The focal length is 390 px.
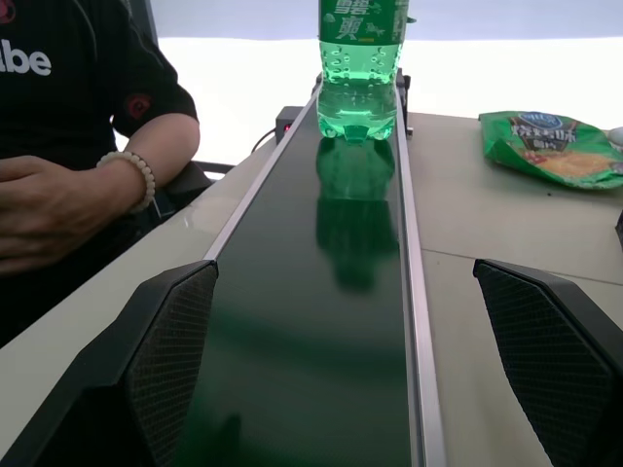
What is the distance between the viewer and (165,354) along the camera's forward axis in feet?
0.226

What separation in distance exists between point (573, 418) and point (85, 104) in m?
0.612

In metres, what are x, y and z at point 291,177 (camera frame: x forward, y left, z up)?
(0.243, 0.012, 0.036)

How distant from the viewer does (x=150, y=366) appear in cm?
6.3

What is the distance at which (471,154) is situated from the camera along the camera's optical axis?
1.454ft

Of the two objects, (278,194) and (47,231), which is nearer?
(278,194)

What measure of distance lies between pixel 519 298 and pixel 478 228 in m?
0.254

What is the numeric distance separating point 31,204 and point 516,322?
1.231 feet

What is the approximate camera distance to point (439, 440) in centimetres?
10.1

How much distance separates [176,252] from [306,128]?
0.499ft

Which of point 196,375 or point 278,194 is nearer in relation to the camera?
point 196,375

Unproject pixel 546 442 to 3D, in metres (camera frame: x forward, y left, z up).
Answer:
(0.073, -0.045, -0.040)

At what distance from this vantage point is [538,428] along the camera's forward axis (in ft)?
0.247

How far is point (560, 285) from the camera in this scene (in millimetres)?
75

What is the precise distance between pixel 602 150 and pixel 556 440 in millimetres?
431

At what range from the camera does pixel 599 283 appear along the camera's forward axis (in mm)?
258

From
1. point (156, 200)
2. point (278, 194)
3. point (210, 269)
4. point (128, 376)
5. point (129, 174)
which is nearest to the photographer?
point (128, 376)

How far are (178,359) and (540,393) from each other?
7.1cm

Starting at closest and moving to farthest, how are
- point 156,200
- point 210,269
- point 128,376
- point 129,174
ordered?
point 128,376
point 210,269
point 129,174
point 156,200

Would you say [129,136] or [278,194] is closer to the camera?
[278,194]

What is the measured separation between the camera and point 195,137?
589mm

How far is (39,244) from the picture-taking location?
0.343 metres

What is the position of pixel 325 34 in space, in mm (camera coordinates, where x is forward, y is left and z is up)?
(269, -10, 140)
